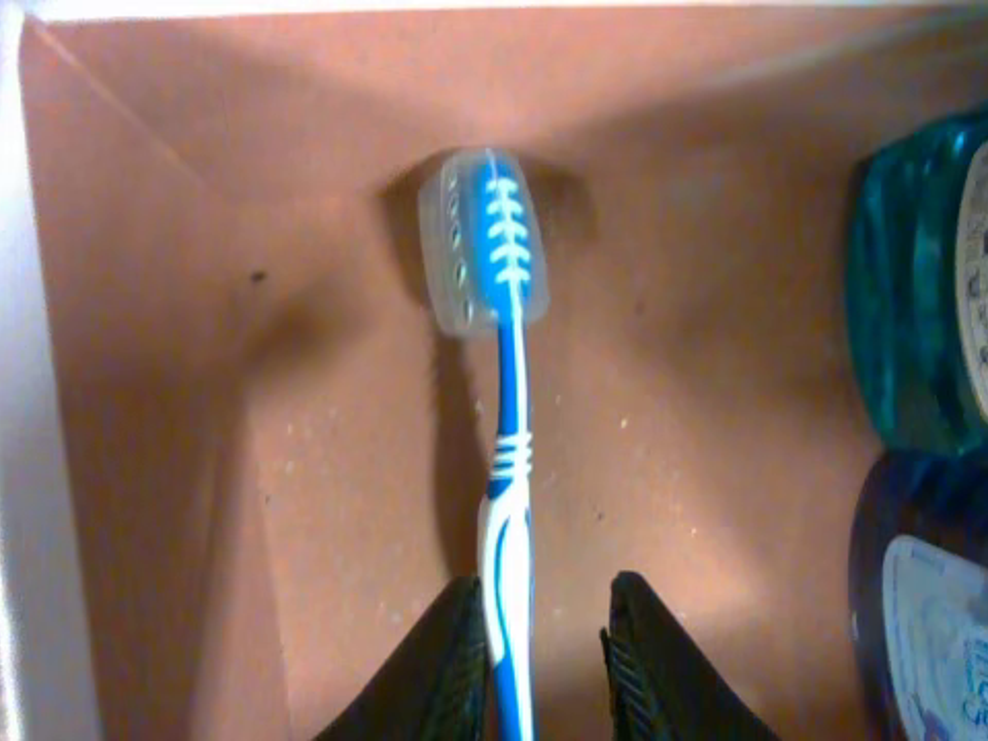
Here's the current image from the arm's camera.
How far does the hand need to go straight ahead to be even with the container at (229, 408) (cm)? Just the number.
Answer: 5.0
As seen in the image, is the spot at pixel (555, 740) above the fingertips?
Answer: no
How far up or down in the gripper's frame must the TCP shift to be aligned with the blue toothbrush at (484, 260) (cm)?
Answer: up by 3.3
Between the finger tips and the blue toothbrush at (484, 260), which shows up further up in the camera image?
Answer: the blue toothbrush at (484, 260)
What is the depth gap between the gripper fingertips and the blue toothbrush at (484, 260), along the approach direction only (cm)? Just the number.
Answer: 6.0
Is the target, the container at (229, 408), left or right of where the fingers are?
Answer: left
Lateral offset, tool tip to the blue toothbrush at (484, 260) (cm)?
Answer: left by 1.3
